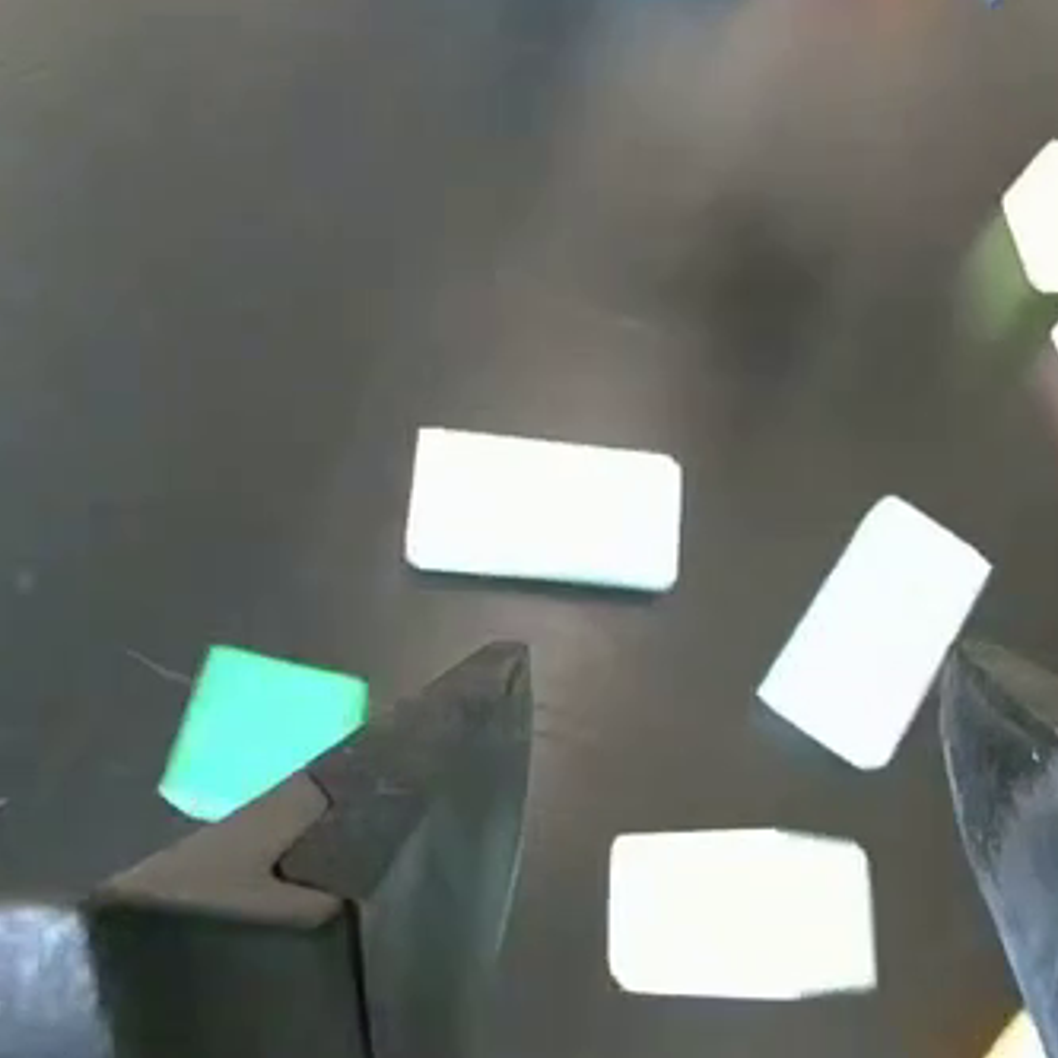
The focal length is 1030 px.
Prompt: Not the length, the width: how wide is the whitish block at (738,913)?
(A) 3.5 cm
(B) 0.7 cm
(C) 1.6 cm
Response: A

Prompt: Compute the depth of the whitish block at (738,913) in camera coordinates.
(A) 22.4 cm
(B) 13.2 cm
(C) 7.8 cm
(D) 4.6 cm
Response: A

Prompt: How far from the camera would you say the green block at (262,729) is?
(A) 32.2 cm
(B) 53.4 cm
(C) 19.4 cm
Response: C

